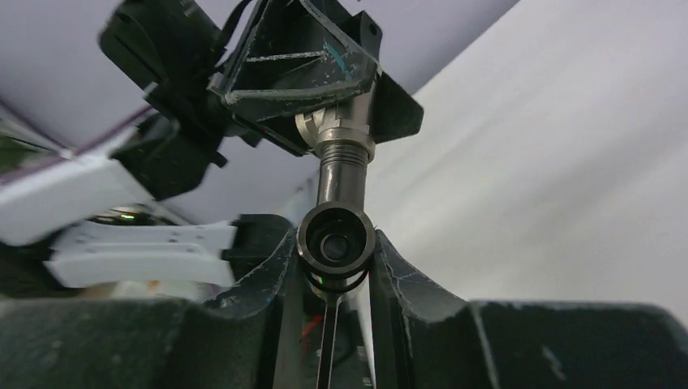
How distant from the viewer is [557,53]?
1.423ft

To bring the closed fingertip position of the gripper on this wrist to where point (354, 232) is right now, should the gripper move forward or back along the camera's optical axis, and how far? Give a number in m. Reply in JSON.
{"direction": "back", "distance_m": 0.022}

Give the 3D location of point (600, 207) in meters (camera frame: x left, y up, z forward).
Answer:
(-0.217, -0.010, 0.291)

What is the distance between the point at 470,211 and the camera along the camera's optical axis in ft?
1.28

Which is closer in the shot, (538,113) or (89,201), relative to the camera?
(89,201)

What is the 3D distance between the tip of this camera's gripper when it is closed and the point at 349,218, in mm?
26

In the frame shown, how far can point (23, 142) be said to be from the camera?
585 millimetres

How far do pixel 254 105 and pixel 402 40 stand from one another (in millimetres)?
500

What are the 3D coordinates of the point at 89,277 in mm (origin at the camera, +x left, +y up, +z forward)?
(282, -91, 388)

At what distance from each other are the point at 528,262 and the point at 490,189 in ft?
0.34

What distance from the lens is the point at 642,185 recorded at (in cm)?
27.8

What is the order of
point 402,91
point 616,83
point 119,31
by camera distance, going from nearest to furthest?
point 402,91, point 119,31, point 616,83

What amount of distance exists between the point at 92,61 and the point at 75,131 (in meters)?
0.14

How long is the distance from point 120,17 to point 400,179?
1.257ft

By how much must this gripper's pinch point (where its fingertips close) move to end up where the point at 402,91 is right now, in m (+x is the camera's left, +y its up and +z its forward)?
(-0.029, 0.064, 0.010)

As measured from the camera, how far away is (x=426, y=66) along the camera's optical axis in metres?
0.62

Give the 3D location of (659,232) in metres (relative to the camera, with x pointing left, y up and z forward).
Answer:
(-0.230, -0.027, 0.252)

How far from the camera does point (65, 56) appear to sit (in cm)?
55.1

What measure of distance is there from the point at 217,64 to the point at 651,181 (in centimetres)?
34.8

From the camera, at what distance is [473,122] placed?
18.70 inches

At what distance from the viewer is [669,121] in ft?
0.96

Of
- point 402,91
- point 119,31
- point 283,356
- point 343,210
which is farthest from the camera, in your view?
point 119,31

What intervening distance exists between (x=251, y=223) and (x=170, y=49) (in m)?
0.21

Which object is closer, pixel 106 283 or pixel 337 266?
pixel 337 266

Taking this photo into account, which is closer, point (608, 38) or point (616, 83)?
point (616, 83)

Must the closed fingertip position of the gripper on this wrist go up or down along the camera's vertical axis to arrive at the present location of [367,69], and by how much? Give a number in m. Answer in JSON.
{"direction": "up", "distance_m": 0.066}

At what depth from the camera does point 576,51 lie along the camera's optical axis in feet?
1.35
